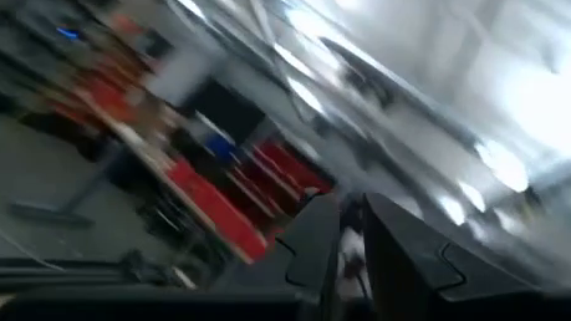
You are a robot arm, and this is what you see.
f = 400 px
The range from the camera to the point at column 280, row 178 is 4.28 m.
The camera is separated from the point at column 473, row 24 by 1.94 m.
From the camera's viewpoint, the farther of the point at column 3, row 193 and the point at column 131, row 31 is the point at column 131, row 31.
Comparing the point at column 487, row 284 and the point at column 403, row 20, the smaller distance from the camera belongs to the point at column 487, row 284.
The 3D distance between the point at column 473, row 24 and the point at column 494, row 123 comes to 0.70 m.
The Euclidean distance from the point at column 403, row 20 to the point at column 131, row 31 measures 2.46 m.
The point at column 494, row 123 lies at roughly 2.35 m from the camera.
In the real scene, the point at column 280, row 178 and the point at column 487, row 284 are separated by 4.22 m, point to point.
